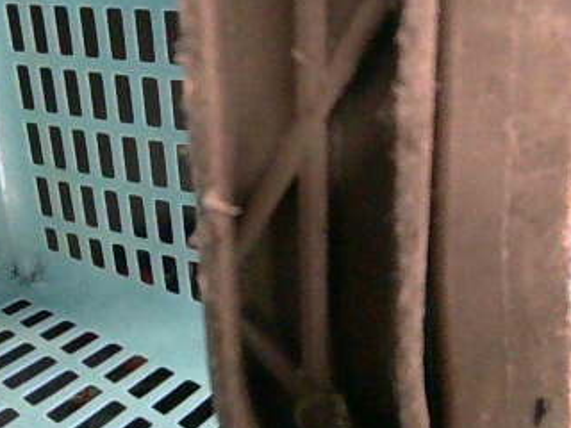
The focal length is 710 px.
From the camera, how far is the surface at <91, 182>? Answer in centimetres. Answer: 34.7
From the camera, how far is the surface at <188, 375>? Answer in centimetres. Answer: 30.9
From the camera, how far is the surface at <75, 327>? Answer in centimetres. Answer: 34.0
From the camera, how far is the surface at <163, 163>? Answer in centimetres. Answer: 32.6
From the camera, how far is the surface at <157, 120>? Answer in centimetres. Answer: 31.6
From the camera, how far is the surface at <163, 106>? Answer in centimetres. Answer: 31.1
